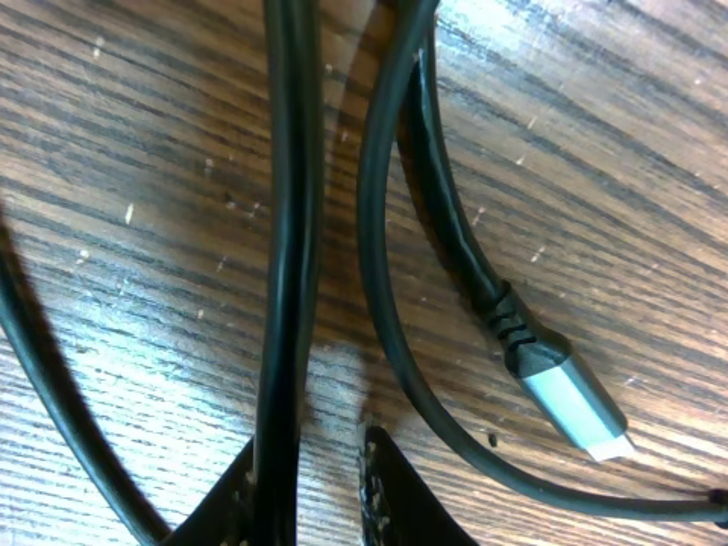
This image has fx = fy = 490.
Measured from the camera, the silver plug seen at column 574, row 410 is 9 cm away.
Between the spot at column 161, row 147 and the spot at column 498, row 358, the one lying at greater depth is the spot at column 498, row 358.
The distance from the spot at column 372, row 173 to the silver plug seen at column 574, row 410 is 6 cm.
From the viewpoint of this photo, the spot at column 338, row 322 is 8 cm away.
